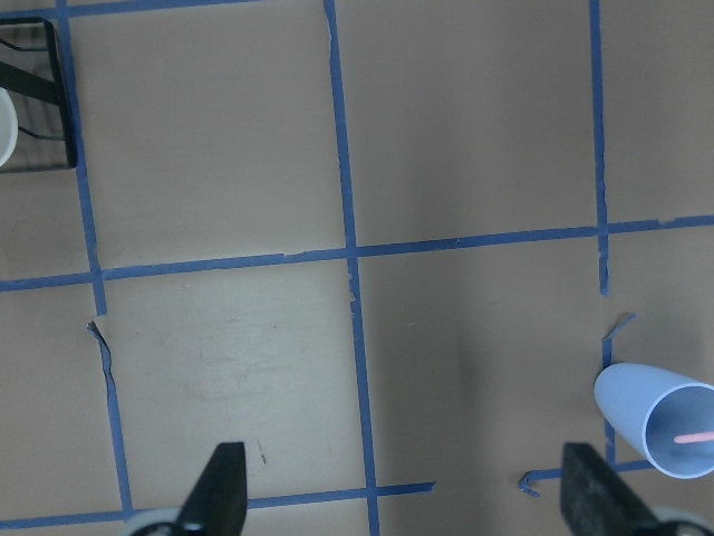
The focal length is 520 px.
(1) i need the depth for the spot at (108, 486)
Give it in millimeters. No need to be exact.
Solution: 507 millimetres
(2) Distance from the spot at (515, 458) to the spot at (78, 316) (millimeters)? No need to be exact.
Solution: 446 millimetres
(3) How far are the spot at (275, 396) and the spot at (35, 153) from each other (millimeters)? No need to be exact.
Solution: 316 millimetres
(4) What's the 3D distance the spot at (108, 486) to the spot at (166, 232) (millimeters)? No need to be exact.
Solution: 257 millimetres
